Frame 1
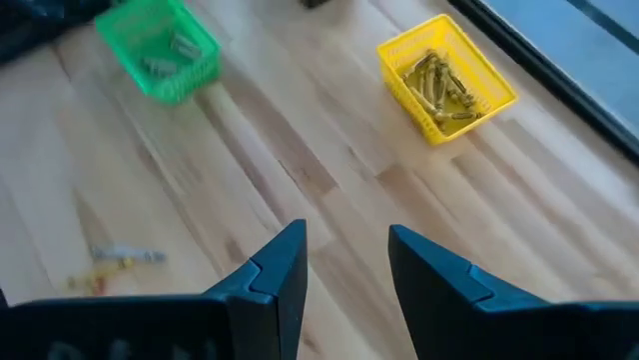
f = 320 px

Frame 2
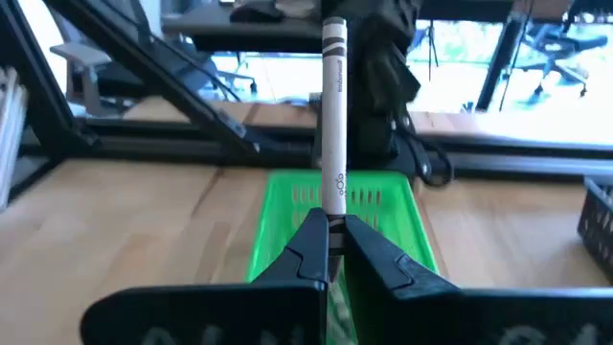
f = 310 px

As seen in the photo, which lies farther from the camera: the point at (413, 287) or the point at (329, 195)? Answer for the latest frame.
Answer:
the point at (329, 195)
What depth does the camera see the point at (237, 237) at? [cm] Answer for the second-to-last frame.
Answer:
40.2 centimeters
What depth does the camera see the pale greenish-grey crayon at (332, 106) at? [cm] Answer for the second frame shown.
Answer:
9.9 centimeters
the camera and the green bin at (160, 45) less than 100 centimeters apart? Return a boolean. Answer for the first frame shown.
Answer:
true
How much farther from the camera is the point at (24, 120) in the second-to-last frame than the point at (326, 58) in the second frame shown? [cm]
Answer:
35.6 centimeters
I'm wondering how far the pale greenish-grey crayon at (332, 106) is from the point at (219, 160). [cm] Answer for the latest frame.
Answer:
29.0 centimeters
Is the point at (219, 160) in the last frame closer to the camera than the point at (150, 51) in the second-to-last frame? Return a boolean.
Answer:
true
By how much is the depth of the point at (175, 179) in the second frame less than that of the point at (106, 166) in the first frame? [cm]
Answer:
8.6 centimeters
